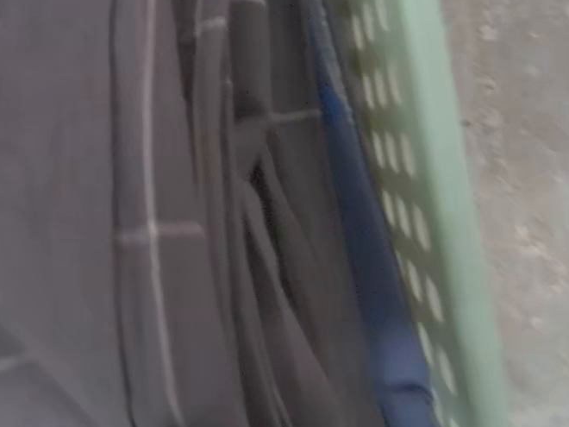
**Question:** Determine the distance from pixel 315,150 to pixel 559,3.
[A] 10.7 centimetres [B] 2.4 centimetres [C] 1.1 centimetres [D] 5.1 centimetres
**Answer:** [A]

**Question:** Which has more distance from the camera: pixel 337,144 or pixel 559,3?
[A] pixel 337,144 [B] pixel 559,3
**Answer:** [B]

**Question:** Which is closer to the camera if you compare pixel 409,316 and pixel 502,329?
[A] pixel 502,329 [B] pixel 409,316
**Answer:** [B]

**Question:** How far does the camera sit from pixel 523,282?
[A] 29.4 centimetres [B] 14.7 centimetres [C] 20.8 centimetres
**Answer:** [C]

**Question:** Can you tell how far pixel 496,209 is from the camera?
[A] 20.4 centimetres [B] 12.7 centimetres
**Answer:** [A]

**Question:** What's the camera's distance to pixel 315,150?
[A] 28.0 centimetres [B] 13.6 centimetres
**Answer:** [B]

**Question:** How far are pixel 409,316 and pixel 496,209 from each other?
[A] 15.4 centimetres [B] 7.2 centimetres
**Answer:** [B]

